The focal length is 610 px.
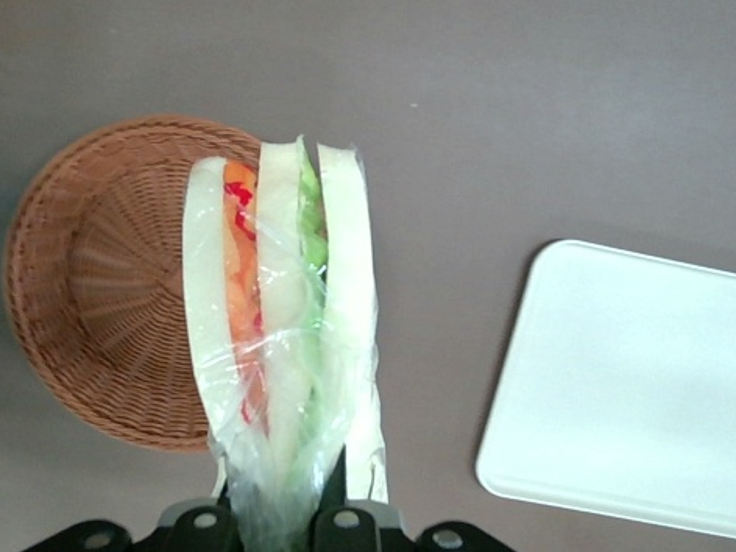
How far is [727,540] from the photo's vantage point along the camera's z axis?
0.641 m

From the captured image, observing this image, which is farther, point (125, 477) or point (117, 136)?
point (125, 477)

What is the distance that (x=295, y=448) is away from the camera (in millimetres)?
135

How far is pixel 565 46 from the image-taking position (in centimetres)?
53.0

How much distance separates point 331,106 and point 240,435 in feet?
1.438

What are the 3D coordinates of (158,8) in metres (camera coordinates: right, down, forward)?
(-0.180, -0.229, 0.509)

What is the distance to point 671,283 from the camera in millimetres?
577

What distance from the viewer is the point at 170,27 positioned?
1.681 ft

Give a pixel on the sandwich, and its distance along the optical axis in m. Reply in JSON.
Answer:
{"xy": [281, 325], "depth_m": 0.147}

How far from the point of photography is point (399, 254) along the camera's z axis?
56.4cm

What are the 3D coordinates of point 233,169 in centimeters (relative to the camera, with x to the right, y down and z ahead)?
(-3.8, -3.0, 16.9)

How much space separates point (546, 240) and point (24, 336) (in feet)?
1.562

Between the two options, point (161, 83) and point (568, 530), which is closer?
point (161, 83)

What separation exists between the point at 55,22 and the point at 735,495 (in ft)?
2.589

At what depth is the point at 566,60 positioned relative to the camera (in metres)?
0.533

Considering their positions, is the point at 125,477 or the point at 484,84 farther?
the point at 125,477

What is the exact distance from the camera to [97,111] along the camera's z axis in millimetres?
524

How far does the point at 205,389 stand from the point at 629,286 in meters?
0.519
